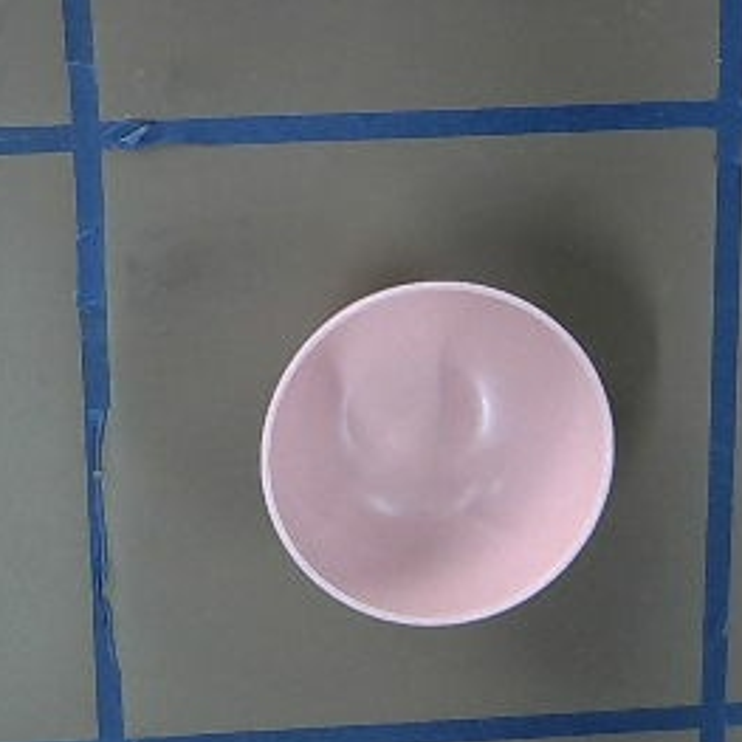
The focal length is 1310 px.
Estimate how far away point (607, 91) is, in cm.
47.6
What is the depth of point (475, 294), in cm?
44.9
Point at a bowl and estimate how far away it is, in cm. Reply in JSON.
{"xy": [441, 427], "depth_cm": 49.1}
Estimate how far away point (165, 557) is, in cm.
49.6
